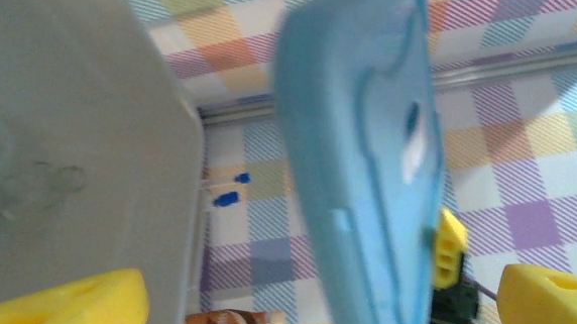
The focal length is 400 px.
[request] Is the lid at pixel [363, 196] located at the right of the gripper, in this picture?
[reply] yes
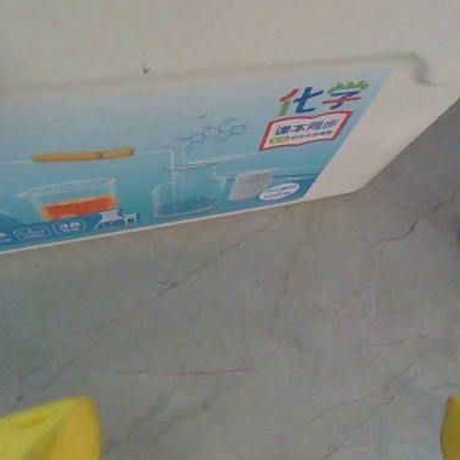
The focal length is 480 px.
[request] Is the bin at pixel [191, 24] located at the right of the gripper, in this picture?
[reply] no
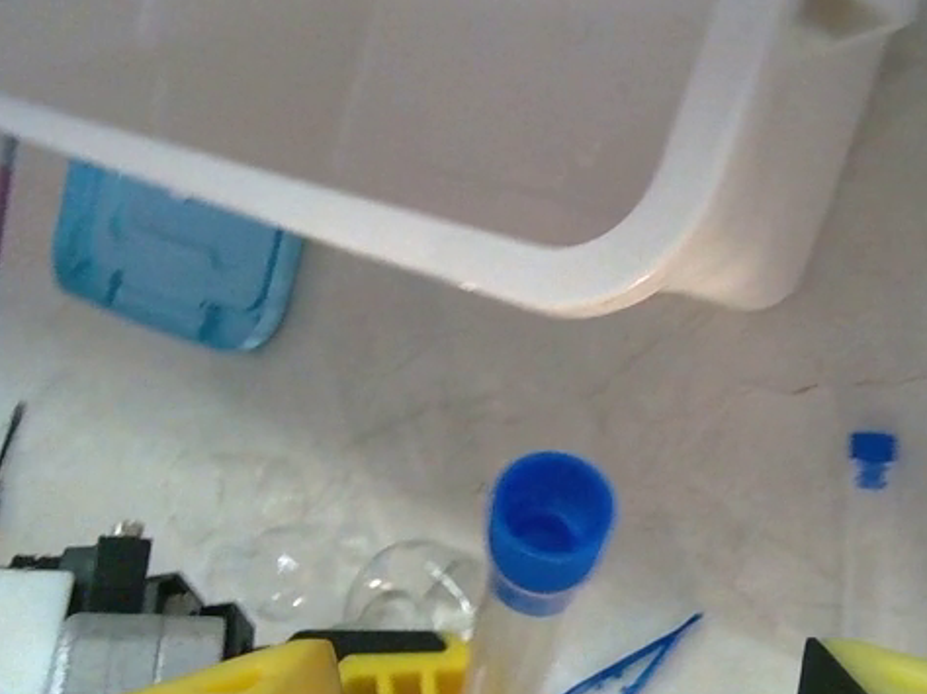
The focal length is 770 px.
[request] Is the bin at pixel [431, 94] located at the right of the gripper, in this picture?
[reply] no
